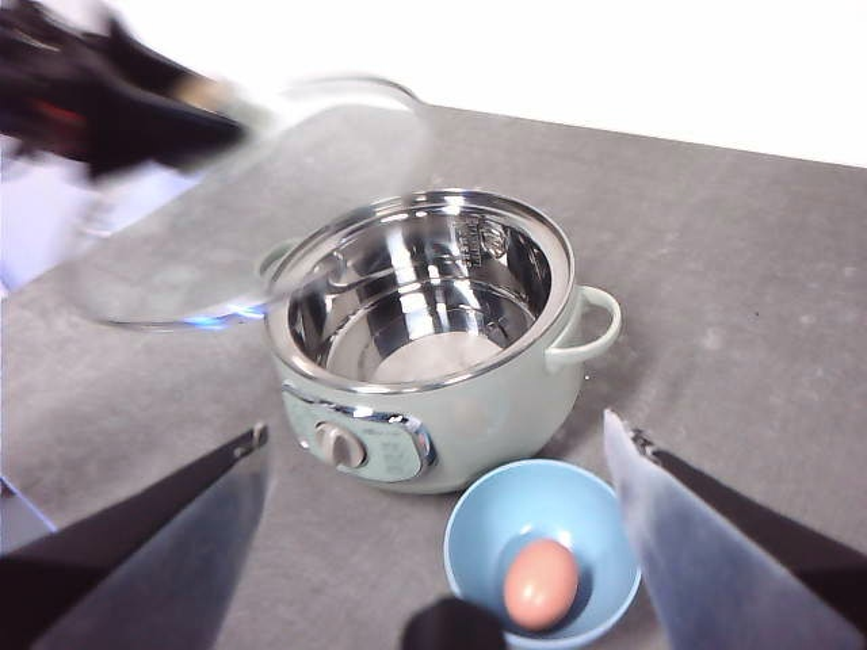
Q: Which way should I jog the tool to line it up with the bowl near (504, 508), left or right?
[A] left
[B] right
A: [B]
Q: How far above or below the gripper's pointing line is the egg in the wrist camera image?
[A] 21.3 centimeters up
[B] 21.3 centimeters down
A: [B]
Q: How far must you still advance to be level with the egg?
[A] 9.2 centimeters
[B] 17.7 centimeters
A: [B]
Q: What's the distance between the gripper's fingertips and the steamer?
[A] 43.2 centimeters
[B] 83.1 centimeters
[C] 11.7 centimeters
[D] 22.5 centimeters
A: [A]
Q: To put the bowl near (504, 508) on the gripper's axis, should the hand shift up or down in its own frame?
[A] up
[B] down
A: [B]
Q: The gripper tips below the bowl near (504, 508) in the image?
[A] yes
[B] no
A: [B]
